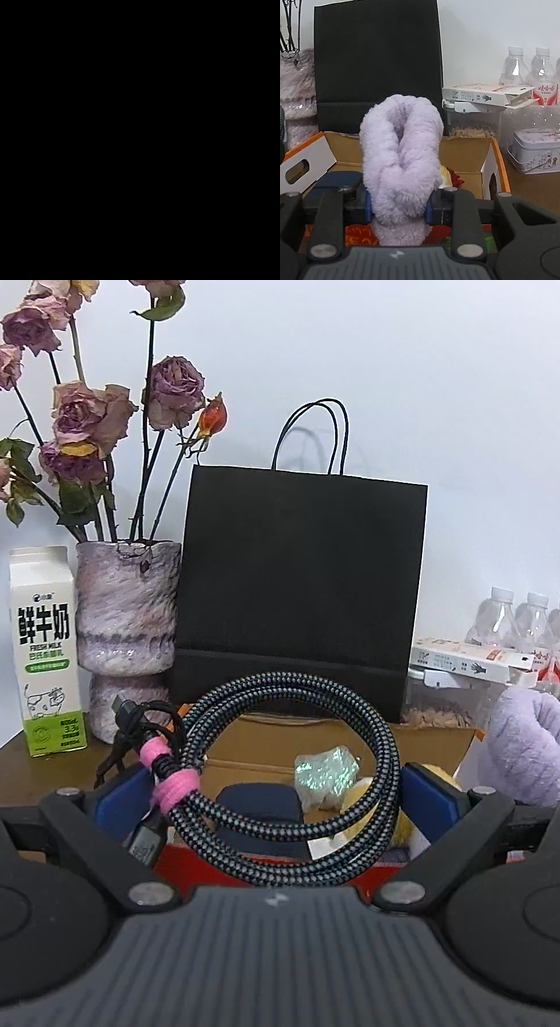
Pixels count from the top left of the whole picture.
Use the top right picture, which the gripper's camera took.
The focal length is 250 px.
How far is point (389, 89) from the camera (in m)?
0.456
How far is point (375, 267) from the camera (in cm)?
5.1
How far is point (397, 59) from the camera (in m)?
0.438
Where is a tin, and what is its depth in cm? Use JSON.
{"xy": [540, 150], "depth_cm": 39.2}
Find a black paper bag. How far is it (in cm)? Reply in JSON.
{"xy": [377, 58], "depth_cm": 44.7}
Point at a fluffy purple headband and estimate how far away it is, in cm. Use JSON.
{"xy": [401, 145], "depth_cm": 12.4}
